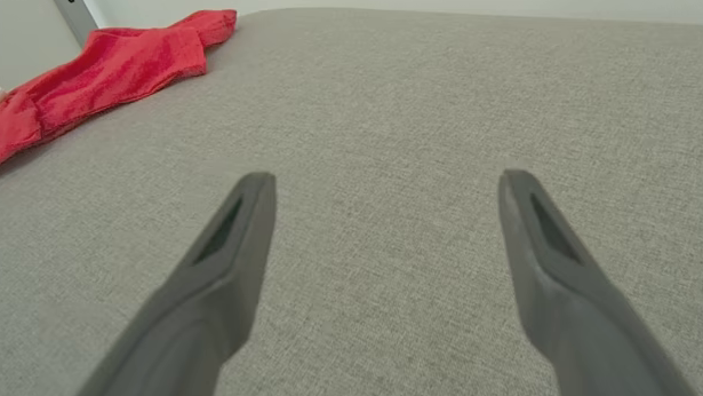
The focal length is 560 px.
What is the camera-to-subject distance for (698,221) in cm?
19.5

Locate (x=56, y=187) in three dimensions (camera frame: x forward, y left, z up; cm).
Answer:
(37.5, 19.0, 0.8)

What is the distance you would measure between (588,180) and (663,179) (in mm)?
30

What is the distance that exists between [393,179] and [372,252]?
4.6cm

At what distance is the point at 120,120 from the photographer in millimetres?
425

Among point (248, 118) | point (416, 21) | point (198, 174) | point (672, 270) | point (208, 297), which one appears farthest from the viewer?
point (416, 21)

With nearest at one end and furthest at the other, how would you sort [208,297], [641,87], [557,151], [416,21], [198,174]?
[208,297] → [557,151] → [641,87] → [198,174] → [416,21]

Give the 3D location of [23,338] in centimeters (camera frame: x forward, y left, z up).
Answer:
(28.0, 15.6, -6.6)

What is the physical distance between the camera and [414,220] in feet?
0.784

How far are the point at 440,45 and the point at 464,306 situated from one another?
232 millimetres

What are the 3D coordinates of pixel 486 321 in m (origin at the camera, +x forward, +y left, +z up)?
(0.193, -0.047, -0.043)

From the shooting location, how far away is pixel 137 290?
268 millimetres

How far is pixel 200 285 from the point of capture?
0.083 metres

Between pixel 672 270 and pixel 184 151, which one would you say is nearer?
pixel 672 270

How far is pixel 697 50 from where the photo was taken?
0.293m

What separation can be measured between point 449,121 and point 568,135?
0.207 ft

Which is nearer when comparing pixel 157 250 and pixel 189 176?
pixel 157 250

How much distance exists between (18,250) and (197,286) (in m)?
0.303

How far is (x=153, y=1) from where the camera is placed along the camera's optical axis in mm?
899

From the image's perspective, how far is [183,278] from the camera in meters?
0.085

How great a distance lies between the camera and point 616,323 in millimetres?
70

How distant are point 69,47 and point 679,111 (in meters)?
1.003

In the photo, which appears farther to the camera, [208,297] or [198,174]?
[198,174]
